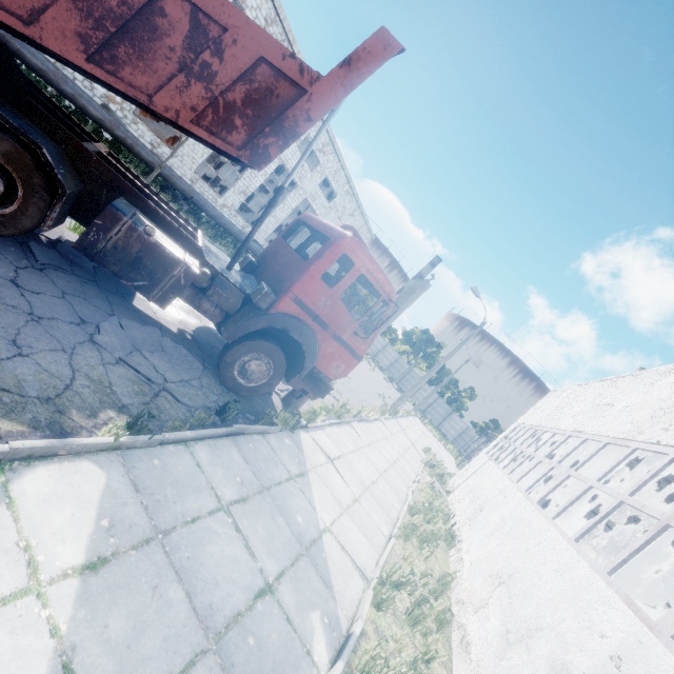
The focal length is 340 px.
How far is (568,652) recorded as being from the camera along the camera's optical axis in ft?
13.2

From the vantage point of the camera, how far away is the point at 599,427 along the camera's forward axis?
9.16 meters

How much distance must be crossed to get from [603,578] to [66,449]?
22.0 ft

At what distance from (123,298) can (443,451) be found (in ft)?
106

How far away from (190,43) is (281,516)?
20.3ft

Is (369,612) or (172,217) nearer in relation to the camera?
(369,612)

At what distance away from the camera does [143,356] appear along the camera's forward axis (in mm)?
5191

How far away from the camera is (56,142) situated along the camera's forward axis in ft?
14.9

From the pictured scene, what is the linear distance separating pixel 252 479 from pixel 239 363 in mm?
2152

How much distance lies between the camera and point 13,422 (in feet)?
9.55

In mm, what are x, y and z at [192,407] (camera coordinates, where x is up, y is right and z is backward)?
(-1040, -2150, -5004)

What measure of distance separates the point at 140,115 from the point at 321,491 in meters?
23.8

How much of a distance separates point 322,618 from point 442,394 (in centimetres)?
5909

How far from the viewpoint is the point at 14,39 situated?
10.2m

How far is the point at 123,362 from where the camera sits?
4.68 meters

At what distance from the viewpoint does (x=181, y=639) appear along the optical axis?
8.77 ft

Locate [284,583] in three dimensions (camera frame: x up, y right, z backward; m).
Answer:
(-2.90, -0.61, -3.96)

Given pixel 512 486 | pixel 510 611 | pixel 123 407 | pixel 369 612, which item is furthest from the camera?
pixel 512 486

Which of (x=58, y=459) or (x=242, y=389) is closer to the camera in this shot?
(x=58, y=459)

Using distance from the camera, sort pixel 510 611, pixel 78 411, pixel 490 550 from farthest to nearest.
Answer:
pixel 490 550 → pixel 510 611 → pixel 78 411

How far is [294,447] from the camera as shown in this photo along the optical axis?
6.98 meters

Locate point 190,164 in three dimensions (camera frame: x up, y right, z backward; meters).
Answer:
(10.66, -9.09, -20.86)

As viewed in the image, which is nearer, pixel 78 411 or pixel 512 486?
pixel 78 411
